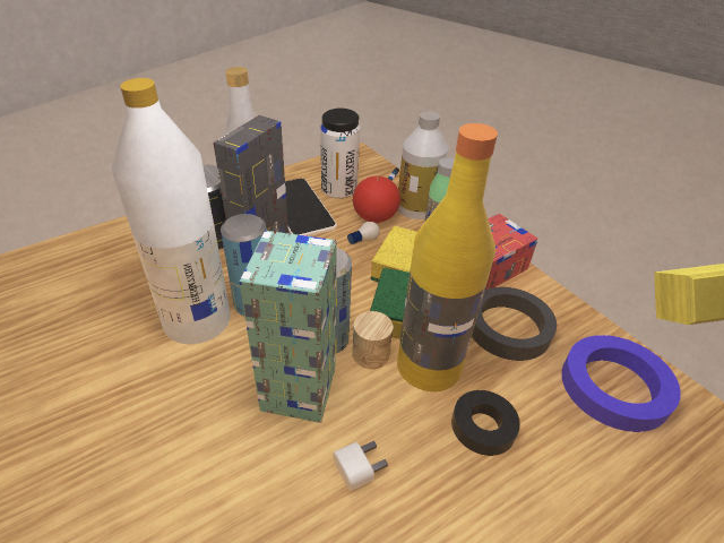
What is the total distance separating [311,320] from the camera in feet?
1.454

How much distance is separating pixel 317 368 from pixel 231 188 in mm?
295

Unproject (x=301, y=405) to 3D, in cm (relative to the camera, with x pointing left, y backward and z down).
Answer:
(6.4, -53.5, 14.1)

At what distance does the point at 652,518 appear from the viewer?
498mm

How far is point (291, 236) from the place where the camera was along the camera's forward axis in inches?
18.62

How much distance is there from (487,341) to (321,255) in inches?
10.78

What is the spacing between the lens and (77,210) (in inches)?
74.64

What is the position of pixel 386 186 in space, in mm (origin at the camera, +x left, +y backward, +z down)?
(-36, -786, -131)

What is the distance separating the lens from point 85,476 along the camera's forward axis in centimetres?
49.0

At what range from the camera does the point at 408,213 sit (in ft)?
2.737

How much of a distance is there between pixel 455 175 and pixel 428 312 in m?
0.143

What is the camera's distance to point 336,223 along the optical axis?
2.695 feet

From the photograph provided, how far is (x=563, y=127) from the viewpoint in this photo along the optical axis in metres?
2.547

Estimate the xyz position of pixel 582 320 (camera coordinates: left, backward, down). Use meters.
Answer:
(-0.283, -0.685, 0.064)

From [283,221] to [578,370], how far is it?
445 mm

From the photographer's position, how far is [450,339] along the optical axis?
0.530m

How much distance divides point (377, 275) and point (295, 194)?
0.806 ft

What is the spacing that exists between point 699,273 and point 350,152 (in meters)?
0.608
